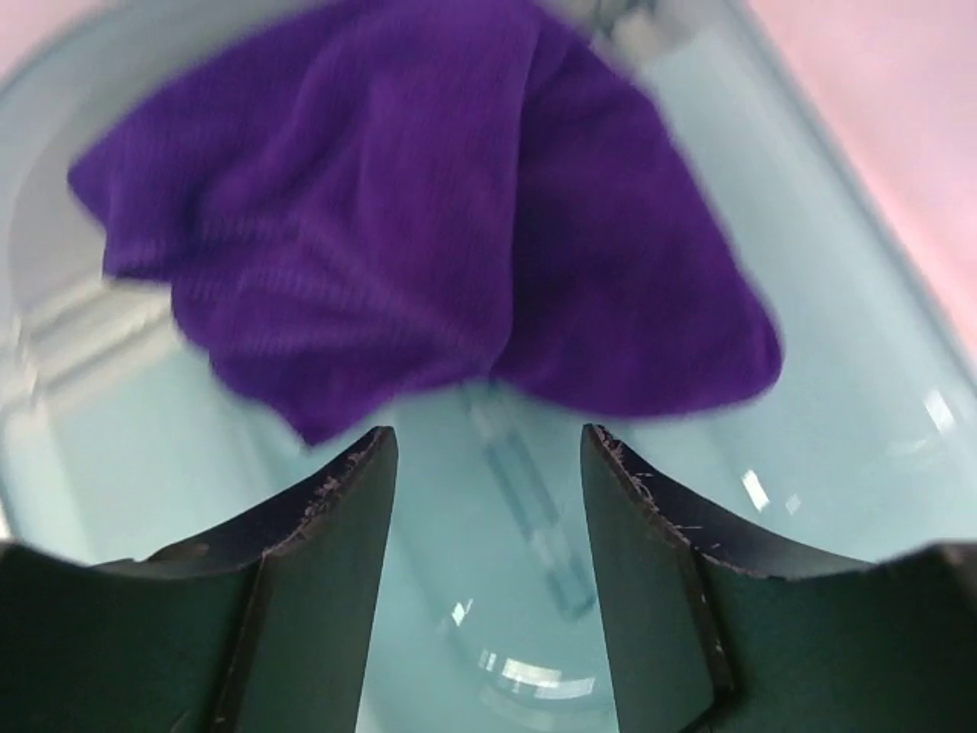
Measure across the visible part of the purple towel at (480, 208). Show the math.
Real size: about 19.3 cm
Edge pixels: (107, 238), (698, 192)
Size in the image = sqrt((698 - 107)^2 + (238 - 192)^2) = 593 px
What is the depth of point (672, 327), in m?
0.210
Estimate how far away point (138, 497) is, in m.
0.235
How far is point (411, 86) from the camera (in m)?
0.177
